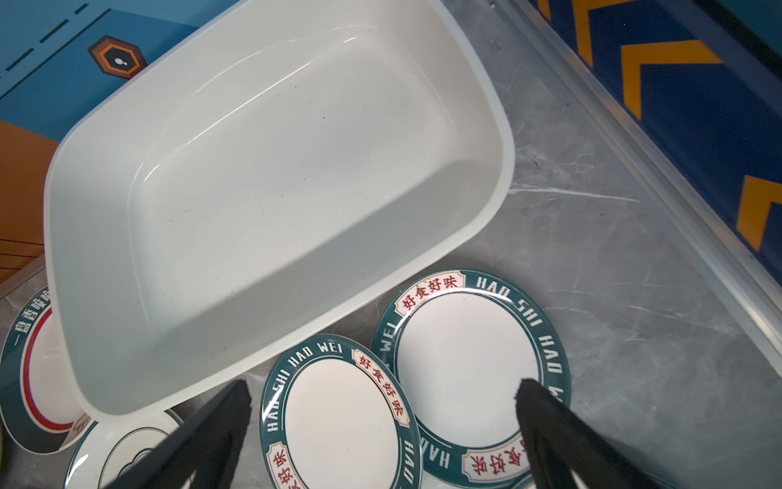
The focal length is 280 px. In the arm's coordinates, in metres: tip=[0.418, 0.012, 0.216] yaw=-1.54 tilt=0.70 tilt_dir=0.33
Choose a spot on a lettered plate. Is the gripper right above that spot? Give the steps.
Lettered plate: pixel (338, 420)
Going straight down, the gripper lands at: (424, 326)
Gap right in the picture ≈ -0.090 m
Gap up in the picture ≈ -0.087 m
Picture right, in the arm's axes = (cos(yaw), sin(yaw)) = (cos(-1.54), sin(-1.54)) = (0.031, -1.000)
Picture up, in the arm's axes = (-sin(yaw), cos(yaw)) = (1.000, 0.031)
Move = gap right × picture right + gap up × picture up = -0.090 × (0.031, -1.000) + (-0.087) × (1.000, 0.031) = (-0.090, 0.087) m
New position = tip + move = (0.418, 0.012) + (-0.090, 0.087) = (0.328, 0.099) m
Distance to move = √((-0.090)² + 0.087²) = 0.125 m
Lined up (within 0.02 m)? 0.125 ≥ 0.02, so no
